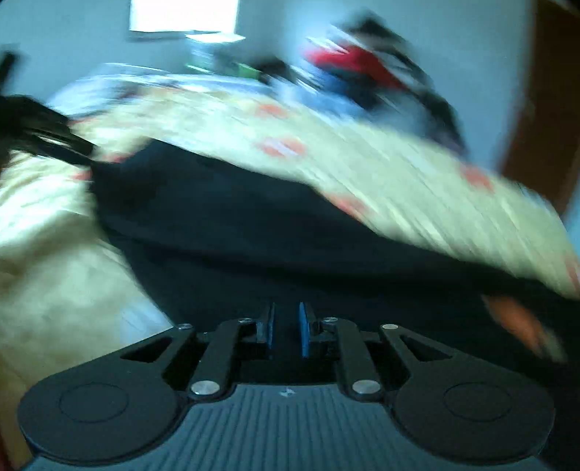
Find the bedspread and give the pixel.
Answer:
[52, 291]

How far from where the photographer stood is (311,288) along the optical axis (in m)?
0.204

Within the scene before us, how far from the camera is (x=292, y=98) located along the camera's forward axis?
0.997 m

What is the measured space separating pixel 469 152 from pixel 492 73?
0.768m

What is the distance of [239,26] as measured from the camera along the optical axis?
222.0 cm

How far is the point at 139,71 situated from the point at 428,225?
1.555 metres

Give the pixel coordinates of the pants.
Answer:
(253,236)

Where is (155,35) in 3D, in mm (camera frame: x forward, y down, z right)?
(1700, -1763, -1170)

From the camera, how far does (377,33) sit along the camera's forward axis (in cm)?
164.2

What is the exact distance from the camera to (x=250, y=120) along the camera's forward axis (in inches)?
25.04

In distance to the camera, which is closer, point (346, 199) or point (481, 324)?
point (481, 324)

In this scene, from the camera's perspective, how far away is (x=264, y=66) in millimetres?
2481

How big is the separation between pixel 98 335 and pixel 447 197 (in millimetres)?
480

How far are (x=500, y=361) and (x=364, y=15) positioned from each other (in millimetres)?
2428

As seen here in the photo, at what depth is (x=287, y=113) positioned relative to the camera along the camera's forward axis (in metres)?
0.725

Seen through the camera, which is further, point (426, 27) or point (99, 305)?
point (426, 27)

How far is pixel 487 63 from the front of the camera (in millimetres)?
1469

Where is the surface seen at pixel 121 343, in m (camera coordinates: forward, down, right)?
(0.153, 0.073, -0.116)
